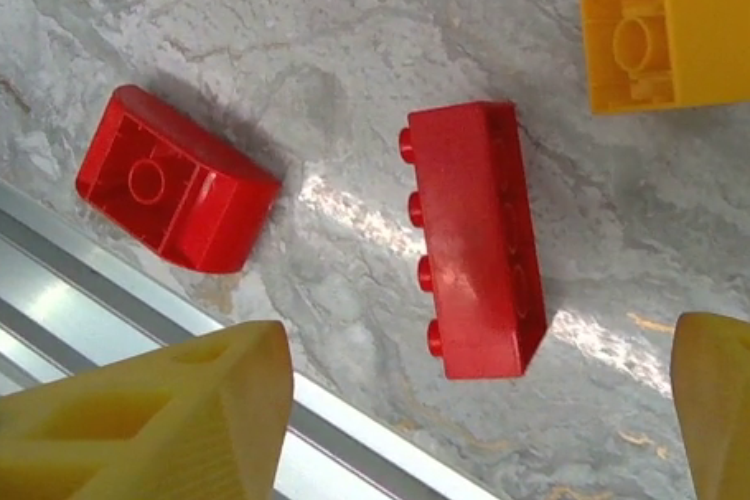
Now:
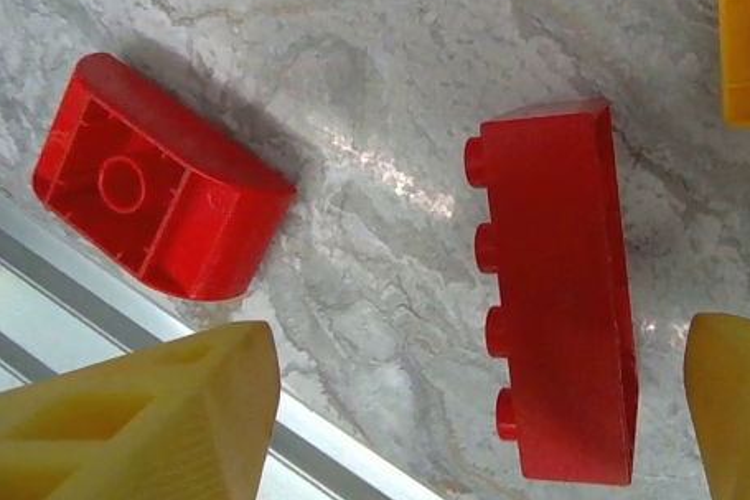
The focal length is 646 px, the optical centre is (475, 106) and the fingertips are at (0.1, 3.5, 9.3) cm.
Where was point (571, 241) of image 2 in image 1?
[473, 197]
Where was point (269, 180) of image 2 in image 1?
[261, 176]
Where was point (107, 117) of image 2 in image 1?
[137, 129]
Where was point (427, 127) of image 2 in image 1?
[381, 131]
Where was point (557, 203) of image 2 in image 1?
[463, 170]
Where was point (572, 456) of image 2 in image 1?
[480, 359]
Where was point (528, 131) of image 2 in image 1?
[442, 119]
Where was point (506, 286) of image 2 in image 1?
[431, 238]
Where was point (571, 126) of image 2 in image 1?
[473, 114]
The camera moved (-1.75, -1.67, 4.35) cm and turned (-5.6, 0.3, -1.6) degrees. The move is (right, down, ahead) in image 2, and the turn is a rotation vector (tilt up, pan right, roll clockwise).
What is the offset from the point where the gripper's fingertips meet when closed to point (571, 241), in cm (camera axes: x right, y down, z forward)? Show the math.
Match in image 1: (473, 197)
Lens distortion: small
Without the rotation = (473, 197) rotated by (5.6, -0.3, 1.6) degrees = (468, 133)
Shift in y = 133 − 241 = -108 px
Pixels from centre = 133 − 106 = 27 px
Depth = (focal length × move down − pixels from centre × move ahead) ÷ shift = (646 × (-1.67) − 27 × 4.35) ÷ (-108) = (-1078.82 − 117.45) ÷ (-108) = -1196.27 ÷ (-108) = 11.1 cm
Right of the camera = (x − centre x) × depth ÷ focal length = (571 − 475) × 11.1 ÷ 646 = 1.6 cm
Down from the camera = (y − centre y) × depth ÷ focal length = (241 − 106) × 11.1 ÷ 646 = 2.3 cm
Offset = (right, down, depth) − fingertips = (1.6, 2.3, 11.1) − (0.1, 3.5, 9.3) = (1.5, -1.2, 1.8) cm
Between the fingers? no
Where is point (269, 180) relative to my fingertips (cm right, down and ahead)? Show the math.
Match in image 1: (261, 176)
Lens distortion: small
Without the rotation = (261, 176) rotated by (5.6, -0.3, 1.6) degrees = (257, 107)
Shift in y = 107 − 180 = -73 px
Pixels from centre = 107 − 106 = 1 px
Depth = (focal length × move down − pixels from centre × move ahead) ÷ shift = (646 × (-1.67) − 1 × 4.35) ÷ (-73) = (-1078.82 − 4.35) ÷ (-73) = -1083.17 ÷ (-73) = 14.8 cm
Right of the camera = (x − centre x) × depth ÷ focal length = (269 − 475) × 14.8 ÷ 646 = -4.7 cm
Down from the camera = (y − centre y) × depth ÷ focal length = (180 − 106) × 14.8 ÷ 646 = 1.7 cm
Offset = (right, down, depth) − fingertips = (-4.7, 1.7, 14.8) − (0.1, 3.5, 9.3) = (-4.8, -1.8, 5.5) cm
Between the fingers? no
